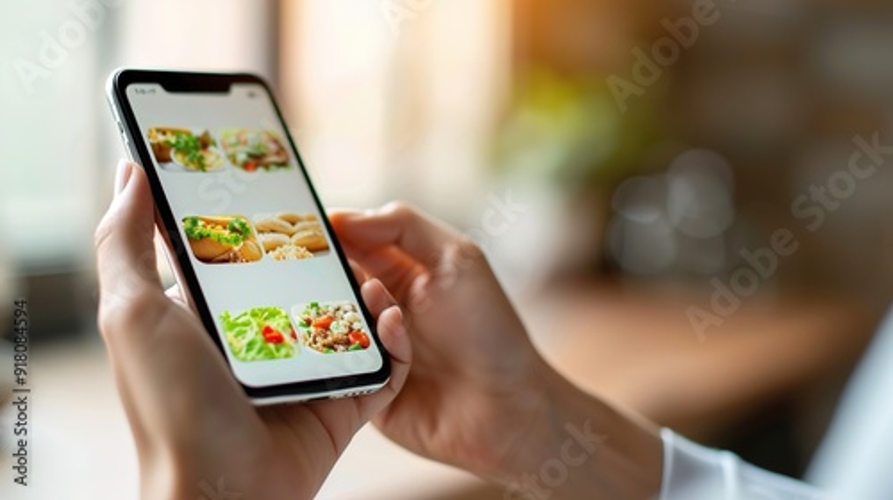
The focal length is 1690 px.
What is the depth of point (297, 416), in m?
0.60
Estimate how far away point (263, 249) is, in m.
0.65
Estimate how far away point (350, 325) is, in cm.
64.3
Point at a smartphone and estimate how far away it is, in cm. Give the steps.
Pixel: (250, 234)
Opposite edges: (150, 70), (336, 395)
Span in the image = √((336 - 150)² + (395 - 70)²) = 374 px
Actual span ≈ 14.2 cm
Distance = focal length × actual span / span in the image = 1690 × 14.2 / 374 = 64.2 cm
